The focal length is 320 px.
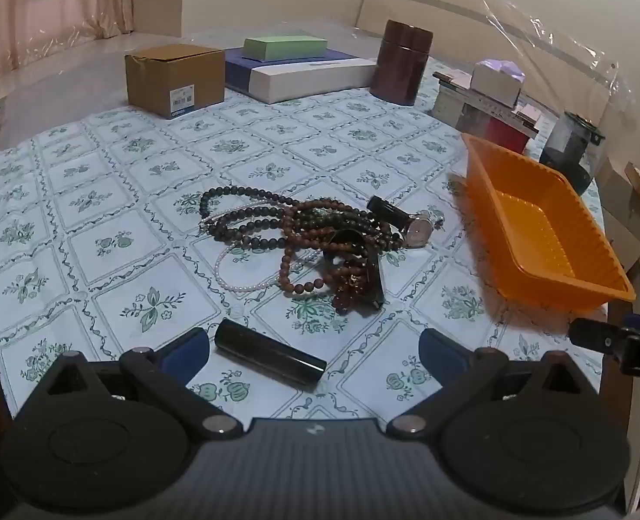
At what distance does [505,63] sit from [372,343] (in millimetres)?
584

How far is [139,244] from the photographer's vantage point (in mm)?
259

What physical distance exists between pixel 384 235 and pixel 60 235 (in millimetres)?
322

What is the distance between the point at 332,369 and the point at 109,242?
22.5 cm

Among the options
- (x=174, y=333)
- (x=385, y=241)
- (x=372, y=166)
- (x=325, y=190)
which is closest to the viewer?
(x=174, y=333)

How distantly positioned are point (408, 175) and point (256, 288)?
274 millimetres

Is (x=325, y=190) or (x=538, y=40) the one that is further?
(x=538, y=40)

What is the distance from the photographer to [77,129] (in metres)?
0.393

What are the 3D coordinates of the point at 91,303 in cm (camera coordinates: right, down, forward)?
(-17.8, 3.5, 20.6)

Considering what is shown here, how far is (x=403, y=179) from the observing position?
406mm

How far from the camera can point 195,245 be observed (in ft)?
0.889

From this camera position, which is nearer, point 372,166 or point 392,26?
point 372,166

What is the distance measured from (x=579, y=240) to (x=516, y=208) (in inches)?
4.47

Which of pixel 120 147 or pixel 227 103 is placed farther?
pixel 227 103

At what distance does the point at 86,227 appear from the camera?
0.258m

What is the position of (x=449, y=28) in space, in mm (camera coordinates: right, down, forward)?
(721, -1265, 1337)

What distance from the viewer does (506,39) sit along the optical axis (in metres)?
1.176

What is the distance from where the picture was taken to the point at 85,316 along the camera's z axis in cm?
19.7

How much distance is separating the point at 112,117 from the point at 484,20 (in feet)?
5.815

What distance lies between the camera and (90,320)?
7.72 inches

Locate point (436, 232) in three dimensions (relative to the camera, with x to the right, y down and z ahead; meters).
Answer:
(0.129, -0.030, 0.340)

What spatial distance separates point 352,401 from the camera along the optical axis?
0.199 meters

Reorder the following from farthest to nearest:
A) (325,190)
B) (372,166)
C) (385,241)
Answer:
(372,166)
(325,190)
(385,241)
